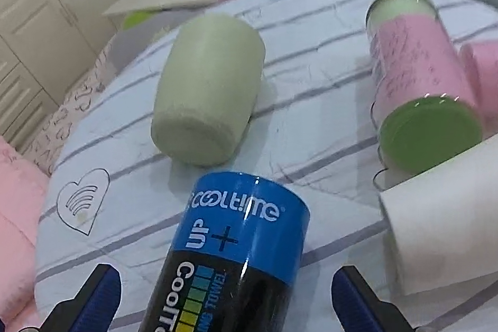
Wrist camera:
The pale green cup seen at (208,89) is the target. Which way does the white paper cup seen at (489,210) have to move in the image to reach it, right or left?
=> Left.
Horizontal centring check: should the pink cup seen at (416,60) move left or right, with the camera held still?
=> Left.
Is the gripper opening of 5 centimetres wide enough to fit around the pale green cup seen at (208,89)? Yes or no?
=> No.
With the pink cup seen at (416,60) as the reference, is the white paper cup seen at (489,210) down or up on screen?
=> Down.
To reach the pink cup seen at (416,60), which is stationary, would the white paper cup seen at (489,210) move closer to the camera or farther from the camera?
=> Farther.
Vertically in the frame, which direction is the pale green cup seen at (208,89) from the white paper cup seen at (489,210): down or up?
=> Up.
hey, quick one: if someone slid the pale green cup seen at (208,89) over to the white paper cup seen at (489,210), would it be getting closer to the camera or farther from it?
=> Closer.
